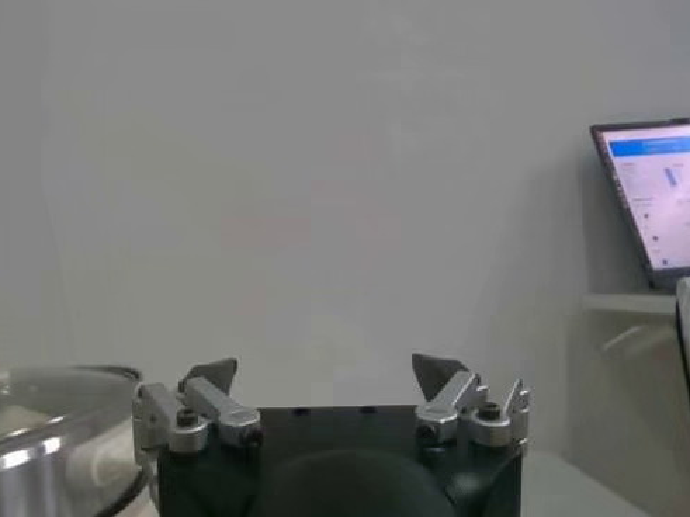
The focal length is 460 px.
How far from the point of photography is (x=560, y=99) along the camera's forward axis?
0.712 meters

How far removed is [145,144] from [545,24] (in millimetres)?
612

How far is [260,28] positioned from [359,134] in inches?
7.96

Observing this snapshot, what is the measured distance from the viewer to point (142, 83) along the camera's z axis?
623mm

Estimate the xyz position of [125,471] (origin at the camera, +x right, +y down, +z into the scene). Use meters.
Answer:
(-0.132, 0.129, 0.267)

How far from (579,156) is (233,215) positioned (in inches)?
20.36

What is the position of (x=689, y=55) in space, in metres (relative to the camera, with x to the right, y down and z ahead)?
(0.522, -0.309, 0.742)

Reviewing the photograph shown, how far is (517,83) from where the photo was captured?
27.73 inches

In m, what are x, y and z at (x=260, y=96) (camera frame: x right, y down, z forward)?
(-0.119, -0.228, 0.646)

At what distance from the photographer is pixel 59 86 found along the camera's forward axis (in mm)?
608

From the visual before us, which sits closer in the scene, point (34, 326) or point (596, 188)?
point (34, 326)

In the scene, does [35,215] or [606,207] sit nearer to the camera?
[35,215]

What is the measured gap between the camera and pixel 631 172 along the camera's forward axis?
2.164 feet

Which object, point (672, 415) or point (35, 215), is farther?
point (672, 415)

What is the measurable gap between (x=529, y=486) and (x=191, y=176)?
1.939 ft

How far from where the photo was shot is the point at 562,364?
69.8cm

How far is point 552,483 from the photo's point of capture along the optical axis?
576mm

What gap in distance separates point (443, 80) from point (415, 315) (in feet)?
1.127

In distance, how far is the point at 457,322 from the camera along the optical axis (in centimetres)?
67.9

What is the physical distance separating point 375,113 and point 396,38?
0.114 metres

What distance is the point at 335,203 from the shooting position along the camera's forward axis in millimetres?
659
